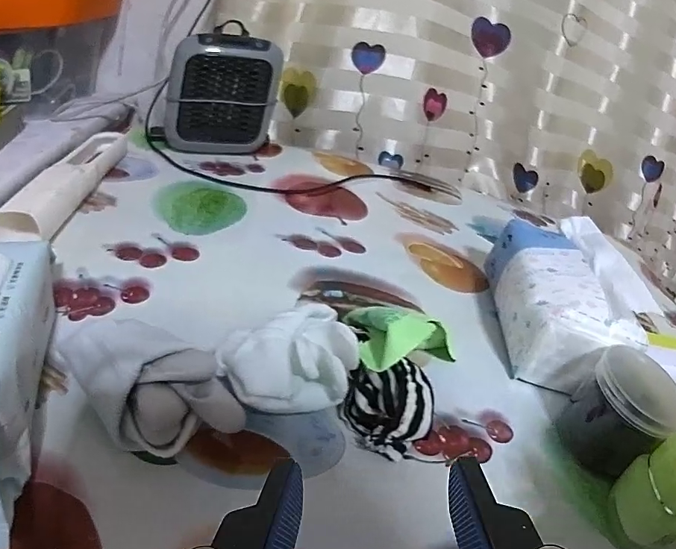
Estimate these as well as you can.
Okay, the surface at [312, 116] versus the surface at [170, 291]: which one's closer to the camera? In the comparison between the surface at [312, 116] and the surface at [170, 291], the closer to the camera is the surface at [170, 291].
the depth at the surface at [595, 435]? From the viewpoint of this photo, the surface at [595, 435] is 23.1 centimeters away.
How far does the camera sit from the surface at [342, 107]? Along the camera's viewing axis, the surface at [342, 107] is 62.5 centimeters out.
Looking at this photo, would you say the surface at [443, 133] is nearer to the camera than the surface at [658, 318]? no
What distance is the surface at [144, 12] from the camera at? The image puts the surface at [144, 12] at a depth of 59.9 centimeters.
